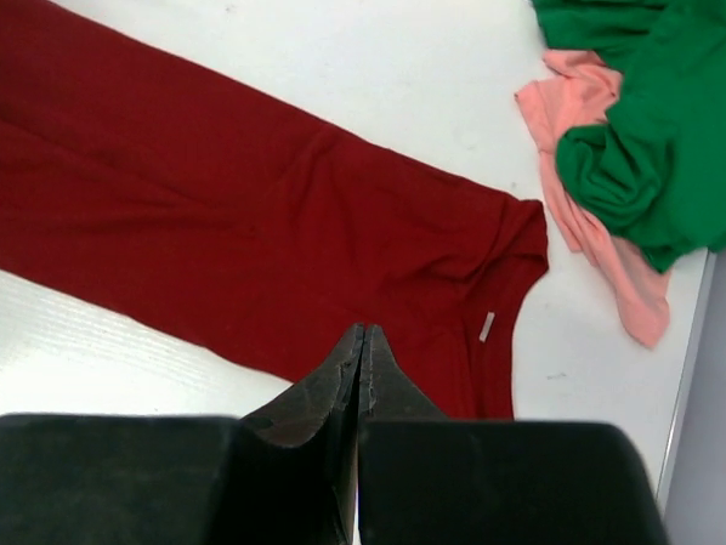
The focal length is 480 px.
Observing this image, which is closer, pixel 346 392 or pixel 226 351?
pixel 346 392

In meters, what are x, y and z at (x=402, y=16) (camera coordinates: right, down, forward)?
(0.039, -0.254, 0.472)

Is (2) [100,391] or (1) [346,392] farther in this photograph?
(2) [100,391]

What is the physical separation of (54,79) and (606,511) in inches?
20.04

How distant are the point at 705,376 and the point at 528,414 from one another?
0.646 feet

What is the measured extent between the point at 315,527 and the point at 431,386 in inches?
13.77

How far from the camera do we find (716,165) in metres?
0.390

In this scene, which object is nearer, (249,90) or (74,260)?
(74,260)

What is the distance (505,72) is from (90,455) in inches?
20.35

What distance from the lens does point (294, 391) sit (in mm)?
93

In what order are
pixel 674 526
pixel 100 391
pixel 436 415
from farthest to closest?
pixel 674 526
pixel 100 391
pixel 436 415

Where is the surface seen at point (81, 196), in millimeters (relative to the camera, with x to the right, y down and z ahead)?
(-230, -63, 399)

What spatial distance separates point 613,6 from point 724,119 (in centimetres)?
14.7

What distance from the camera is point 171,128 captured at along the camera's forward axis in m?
0.418

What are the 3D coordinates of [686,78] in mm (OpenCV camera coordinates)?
(278, -167, 397)

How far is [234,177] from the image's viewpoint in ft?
1.365

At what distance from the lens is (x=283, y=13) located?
0.457m

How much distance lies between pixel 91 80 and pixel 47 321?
0.207m

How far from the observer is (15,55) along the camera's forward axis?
0.416 metres

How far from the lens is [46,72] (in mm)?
416

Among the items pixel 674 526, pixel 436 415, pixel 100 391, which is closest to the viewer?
pixel 436 415

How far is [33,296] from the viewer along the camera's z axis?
387 mm

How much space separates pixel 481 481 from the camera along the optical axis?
0.101 feet
